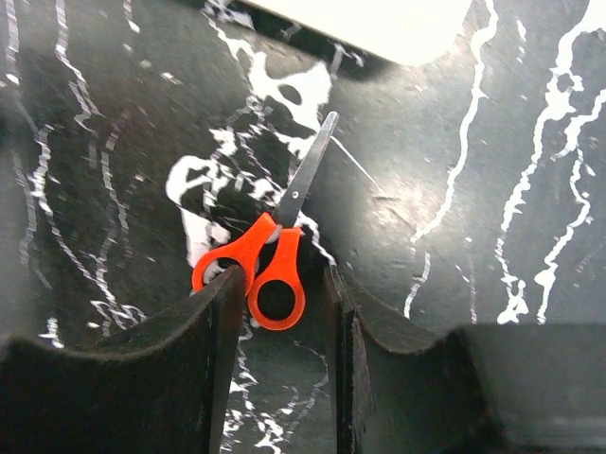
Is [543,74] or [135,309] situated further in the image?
[135,309]

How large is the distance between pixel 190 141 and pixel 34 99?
0.185ft

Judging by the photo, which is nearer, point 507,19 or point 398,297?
point 507,19

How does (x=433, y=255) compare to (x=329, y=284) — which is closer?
(x=329, y=284)

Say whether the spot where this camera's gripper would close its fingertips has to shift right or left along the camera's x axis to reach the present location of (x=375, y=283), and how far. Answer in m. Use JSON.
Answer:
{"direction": "right", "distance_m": 0.038}

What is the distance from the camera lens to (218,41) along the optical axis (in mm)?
123

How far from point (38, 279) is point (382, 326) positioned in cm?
14.8

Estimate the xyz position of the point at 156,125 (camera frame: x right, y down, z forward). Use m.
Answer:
(-0.053, -0.038, 0.133)

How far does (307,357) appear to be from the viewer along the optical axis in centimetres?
16.7

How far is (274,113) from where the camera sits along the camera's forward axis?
0.431 ft

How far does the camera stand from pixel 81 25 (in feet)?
0.401

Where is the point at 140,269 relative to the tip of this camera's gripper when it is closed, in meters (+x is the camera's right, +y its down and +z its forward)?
(-0.059, -0.001, 0.004)

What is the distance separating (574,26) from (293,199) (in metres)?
0.110

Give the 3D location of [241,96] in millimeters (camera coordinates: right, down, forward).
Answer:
(-22, -47, 129)

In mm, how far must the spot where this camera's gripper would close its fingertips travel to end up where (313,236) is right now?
19

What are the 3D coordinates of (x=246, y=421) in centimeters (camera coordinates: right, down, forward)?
(-2.8, 9.4, 18.1)

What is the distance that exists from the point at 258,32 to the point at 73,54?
0.064m

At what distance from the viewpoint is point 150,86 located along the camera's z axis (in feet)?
0.422

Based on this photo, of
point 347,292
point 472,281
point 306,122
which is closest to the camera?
point 347,292

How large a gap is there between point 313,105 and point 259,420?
14.8cm

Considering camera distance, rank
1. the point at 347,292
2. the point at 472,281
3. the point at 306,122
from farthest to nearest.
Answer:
the point at 472,281, the point at 306,122, the point at 347,292

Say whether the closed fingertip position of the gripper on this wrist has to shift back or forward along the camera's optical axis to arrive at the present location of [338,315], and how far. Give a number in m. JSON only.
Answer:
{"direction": "back", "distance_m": 0.053}

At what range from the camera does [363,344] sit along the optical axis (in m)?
0.069

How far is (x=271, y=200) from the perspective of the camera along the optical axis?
0.142 meters

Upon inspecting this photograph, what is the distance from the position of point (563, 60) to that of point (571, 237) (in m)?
0.067

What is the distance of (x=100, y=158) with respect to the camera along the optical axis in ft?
0.451

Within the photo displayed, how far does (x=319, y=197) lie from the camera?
14.2 cm
